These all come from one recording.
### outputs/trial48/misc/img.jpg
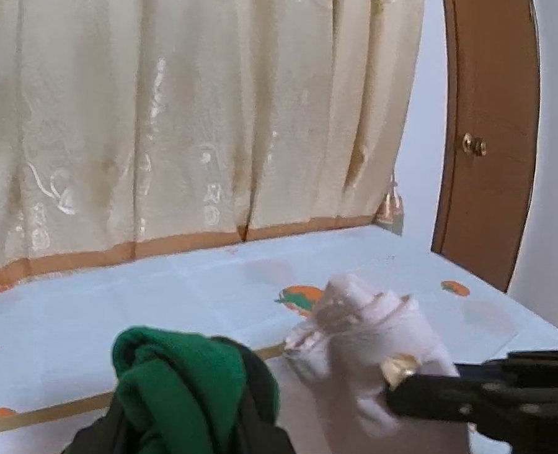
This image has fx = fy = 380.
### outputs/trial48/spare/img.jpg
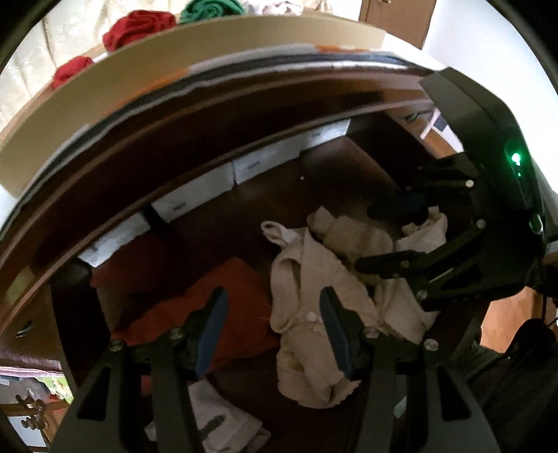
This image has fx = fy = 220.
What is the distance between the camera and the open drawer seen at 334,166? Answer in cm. 26.5 cm
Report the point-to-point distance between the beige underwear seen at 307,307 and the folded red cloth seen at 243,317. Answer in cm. 4.9 cm
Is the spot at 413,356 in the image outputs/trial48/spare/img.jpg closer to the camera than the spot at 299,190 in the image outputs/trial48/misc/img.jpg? yes
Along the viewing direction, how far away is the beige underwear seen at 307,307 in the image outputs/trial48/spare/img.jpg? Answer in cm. 15.4 cm
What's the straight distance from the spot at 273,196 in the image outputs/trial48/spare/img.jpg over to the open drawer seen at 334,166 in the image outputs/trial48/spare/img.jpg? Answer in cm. 9.8 cm
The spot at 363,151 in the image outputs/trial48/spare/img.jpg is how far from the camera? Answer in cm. 28.5 cm
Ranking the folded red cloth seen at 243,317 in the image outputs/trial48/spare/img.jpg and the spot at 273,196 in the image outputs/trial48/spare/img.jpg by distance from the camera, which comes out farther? the spot at 273,196 in the image outputs/trial48/spare/img.jpg
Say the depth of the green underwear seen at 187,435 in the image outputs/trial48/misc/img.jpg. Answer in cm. 7.7 cm
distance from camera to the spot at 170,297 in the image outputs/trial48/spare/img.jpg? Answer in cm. 18.3 cm
